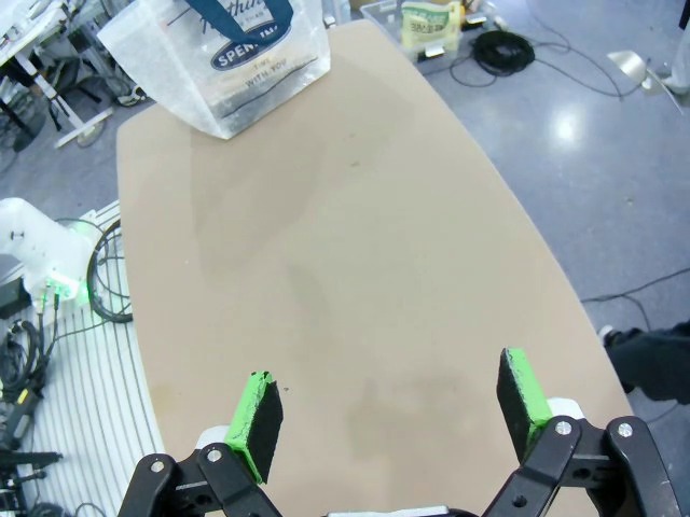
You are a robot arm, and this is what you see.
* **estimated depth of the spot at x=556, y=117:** 164 cm
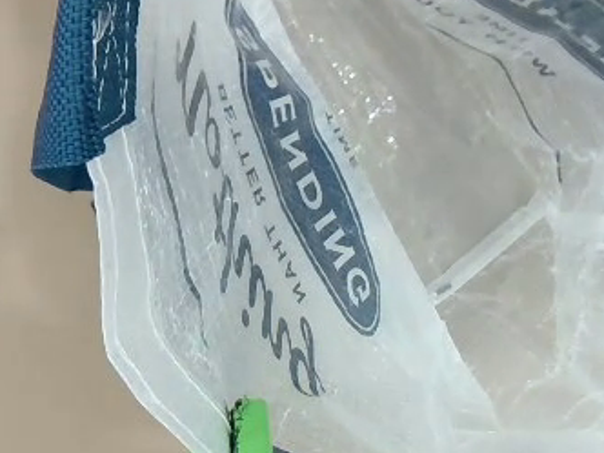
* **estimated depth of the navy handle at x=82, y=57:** 11 cm
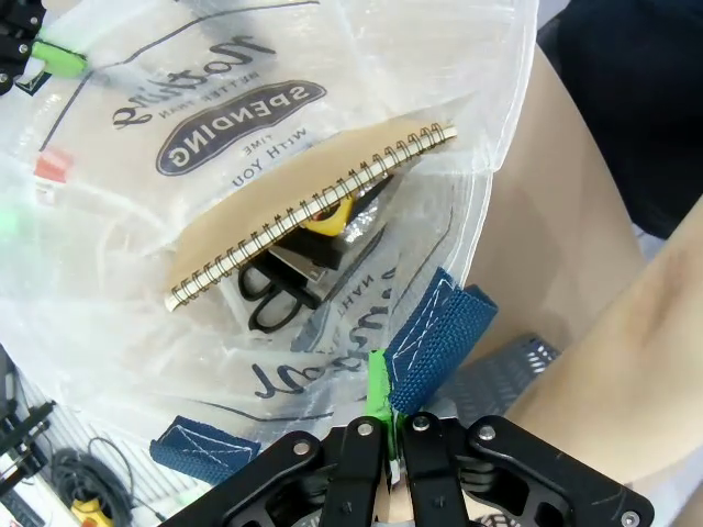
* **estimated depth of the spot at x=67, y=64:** 16 cm
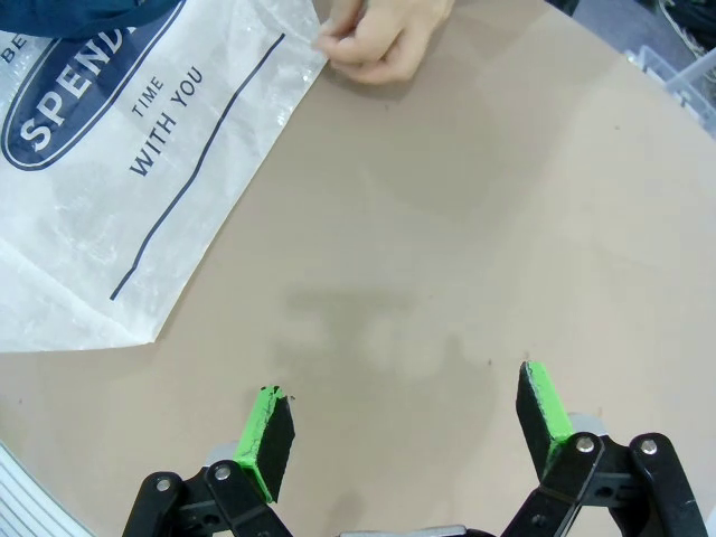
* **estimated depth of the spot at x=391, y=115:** 27 cm
